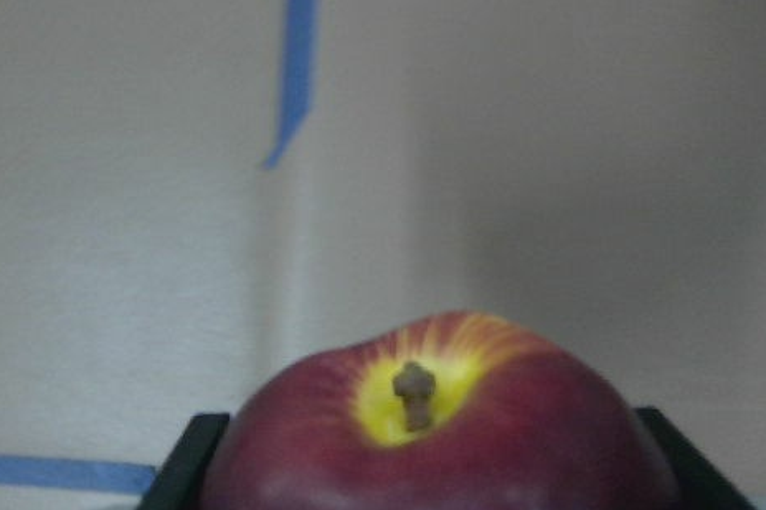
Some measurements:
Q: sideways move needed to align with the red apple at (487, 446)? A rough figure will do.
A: right by 6mm
